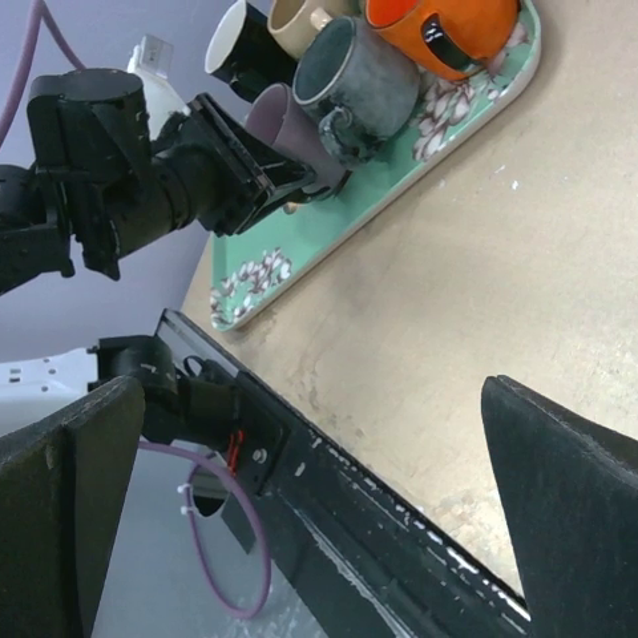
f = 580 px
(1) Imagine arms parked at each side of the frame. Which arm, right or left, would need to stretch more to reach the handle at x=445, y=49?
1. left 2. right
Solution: 1.
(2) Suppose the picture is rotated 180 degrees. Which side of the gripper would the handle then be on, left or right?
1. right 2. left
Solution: 2.
